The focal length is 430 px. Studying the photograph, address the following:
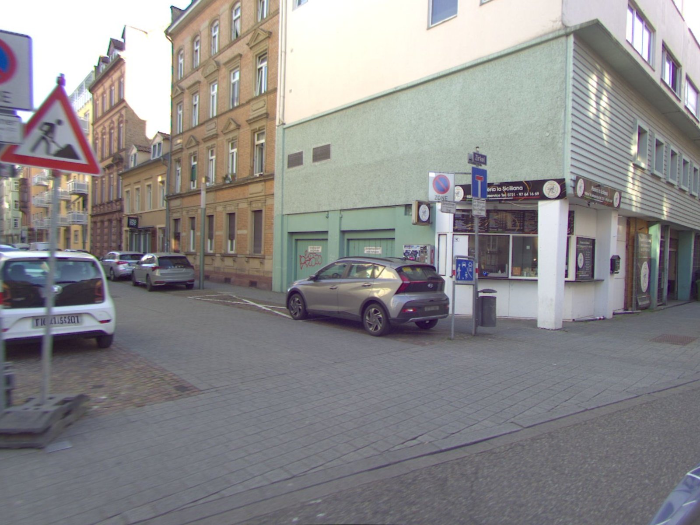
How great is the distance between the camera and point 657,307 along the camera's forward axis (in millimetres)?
14636

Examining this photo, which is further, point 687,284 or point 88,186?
point 88,186

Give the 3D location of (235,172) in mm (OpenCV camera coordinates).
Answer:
(-5423, -4090, 20444)

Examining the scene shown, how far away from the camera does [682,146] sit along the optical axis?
15.6 m

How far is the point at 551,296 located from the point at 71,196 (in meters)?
50.4

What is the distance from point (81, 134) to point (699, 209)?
2202 cm

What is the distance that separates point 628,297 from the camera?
14056mm

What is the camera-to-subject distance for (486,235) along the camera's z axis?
12.1 metres

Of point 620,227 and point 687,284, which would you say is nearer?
point 620,227

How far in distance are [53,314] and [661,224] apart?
17537mm

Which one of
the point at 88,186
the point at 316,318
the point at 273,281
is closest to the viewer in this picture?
the point at 316,318

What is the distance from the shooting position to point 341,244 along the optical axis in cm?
1490

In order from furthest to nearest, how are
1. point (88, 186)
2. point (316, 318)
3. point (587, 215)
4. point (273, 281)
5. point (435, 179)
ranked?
point (88, 186) → point (273, 281) → point (587, 215) → point (316, 318) → point (435, 179)

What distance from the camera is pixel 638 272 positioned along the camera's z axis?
13992mm

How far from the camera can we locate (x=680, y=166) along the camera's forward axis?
15.4m

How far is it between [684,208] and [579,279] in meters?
8.56

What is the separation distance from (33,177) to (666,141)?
67243 millimetres

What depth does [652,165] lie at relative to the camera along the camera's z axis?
13250mm

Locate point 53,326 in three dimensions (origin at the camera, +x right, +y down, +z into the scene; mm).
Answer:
(-4154, 862, 6107)

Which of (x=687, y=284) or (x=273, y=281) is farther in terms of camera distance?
(x=687, y=284)

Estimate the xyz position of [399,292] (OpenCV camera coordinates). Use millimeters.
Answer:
(919, 533, 8142)

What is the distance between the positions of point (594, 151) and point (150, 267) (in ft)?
50.4

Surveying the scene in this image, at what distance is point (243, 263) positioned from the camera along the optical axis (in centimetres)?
1968
